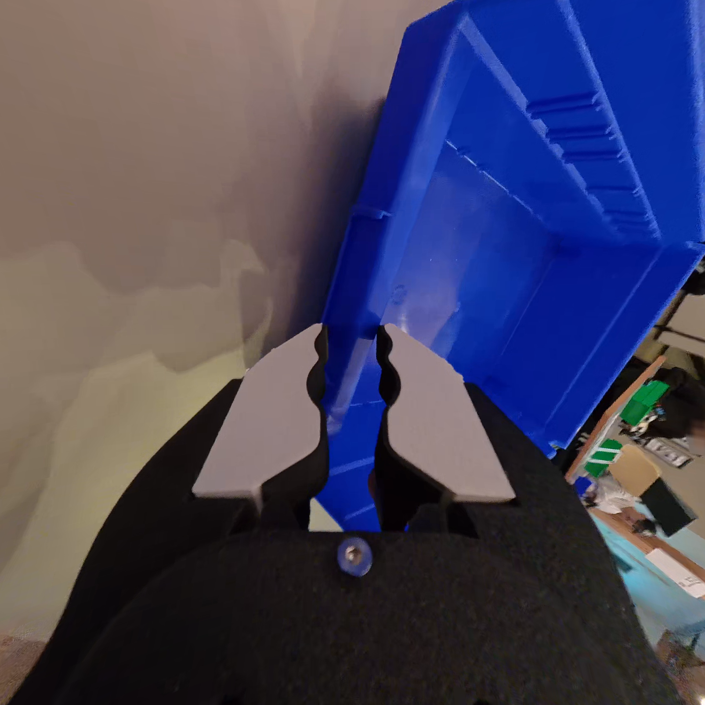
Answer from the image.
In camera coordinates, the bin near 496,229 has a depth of twenty-three centimetres.
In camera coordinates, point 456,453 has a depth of seven centimetres.
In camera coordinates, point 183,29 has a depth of ten centimetres.
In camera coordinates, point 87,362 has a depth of twelve centimetres.
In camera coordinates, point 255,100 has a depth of twelve centimetres.
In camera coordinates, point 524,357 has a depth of thirty-two centimetres.
